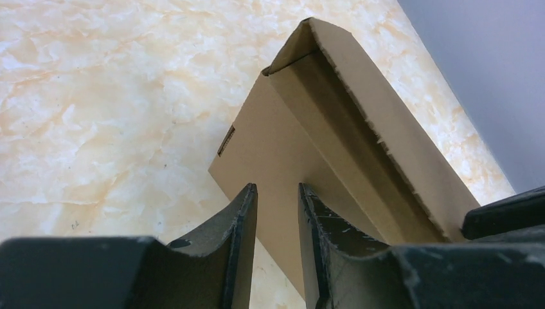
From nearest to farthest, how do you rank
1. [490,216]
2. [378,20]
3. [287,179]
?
[490,216]
[287,179]
[378,20]

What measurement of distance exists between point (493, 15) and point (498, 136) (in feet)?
0.685

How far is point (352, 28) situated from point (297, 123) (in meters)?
0.366

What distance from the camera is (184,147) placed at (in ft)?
0.928

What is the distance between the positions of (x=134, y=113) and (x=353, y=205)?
0.789ft

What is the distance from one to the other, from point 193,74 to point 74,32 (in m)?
0.121

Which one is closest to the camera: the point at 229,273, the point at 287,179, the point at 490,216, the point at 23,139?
the point at 229,273

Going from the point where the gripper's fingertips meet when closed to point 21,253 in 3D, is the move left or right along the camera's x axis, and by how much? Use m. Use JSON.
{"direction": "left", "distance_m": 0.030}

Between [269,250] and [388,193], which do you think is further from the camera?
[269,250]

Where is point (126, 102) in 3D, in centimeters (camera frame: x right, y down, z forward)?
(-15.0, -5.2, 27.6)

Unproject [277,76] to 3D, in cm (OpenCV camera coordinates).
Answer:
(0.0, -3.6, 12.7)

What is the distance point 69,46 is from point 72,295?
1.077 ft

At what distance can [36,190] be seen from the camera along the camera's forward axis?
0.229 meters

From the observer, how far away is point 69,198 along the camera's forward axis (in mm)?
236

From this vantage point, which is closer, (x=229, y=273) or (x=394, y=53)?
(x=229, y=273)

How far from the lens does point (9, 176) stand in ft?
0.740

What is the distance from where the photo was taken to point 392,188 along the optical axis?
0.123 m

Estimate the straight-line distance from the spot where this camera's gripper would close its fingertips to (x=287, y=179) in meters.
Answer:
0.015

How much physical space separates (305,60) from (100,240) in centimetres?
11.7

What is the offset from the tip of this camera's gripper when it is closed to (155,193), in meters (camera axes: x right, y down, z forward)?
(-0.115, 0.017, 0.111)

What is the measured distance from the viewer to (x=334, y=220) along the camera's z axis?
94 mm

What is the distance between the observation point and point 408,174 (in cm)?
10.6

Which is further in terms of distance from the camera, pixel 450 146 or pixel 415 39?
pixel 415 39

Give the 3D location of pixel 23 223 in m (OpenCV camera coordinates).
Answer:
(-0.203, 0.055, 0.220)

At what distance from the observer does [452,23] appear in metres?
0.498

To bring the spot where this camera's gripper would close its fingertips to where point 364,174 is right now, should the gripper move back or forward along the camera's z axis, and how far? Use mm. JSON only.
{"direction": "back", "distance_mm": 25}

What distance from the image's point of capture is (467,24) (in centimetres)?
48.0
